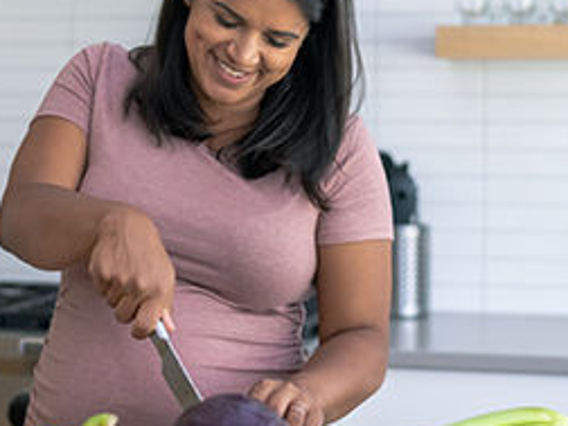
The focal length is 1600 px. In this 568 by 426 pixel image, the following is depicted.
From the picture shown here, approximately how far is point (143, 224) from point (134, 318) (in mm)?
98

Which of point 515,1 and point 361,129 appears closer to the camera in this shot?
point 361,129

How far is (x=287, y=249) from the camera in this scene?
75.9 inches

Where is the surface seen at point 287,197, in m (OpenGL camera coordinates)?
(0.00, 0.02, -1.94)

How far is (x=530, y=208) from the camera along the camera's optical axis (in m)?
3.38

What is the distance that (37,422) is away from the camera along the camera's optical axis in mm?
2000

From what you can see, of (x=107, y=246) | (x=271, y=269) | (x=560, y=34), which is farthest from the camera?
(x=560, y=34)

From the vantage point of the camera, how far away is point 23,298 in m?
3.24

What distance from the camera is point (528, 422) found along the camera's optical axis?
1.57 metres

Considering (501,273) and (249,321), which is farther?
(501,273)

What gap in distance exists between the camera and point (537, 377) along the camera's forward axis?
280cm

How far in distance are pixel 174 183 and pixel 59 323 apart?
0.76 ft

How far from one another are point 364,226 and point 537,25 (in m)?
1.28

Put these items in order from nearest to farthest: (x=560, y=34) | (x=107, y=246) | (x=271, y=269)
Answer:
(x=107, y=246) → (x=271, y=269) → (x=560, y=34)

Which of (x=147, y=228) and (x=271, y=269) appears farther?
(x=271, y=269)

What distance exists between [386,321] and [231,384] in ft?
0.67

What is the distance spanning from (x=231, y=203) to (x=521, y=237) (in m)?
1.56

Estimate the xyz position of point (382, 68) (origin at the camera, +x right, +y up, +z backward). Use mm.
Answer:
(208, 307, -3422)

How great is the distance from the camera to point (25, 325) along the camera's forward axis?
2977 millimetres

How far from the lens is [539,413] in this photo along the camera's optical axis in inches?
62.4

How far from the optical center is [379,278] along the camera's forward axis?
1955 millimetres

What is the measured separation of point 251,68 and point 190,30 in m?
0.10

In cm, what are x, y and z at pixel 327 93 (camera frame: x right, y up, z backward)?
(5, 14, -194)
